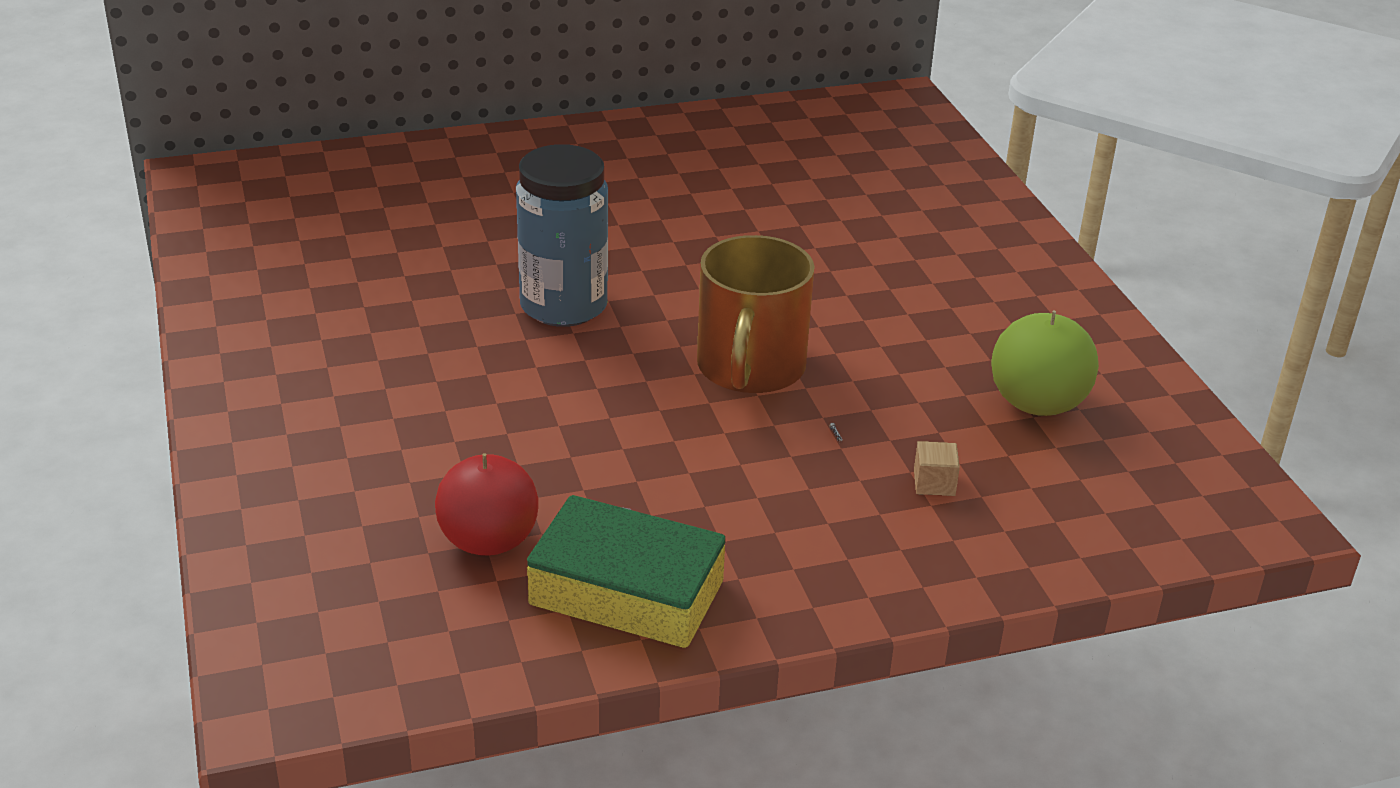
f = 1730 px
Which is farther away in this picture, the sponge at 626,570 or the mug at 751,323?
The mug
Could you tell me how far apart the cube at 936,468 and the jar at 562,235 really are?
316 millimeters
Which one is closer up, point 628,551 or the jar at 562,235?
Point 628,551
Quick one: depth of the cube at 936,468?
1122 millimeters
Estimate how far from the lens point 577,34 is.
1535 millimeters
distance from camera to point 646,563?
1018 millimeters
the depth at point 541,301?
1266 millimeters
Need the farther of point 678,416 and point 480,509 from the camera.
Point 678,416
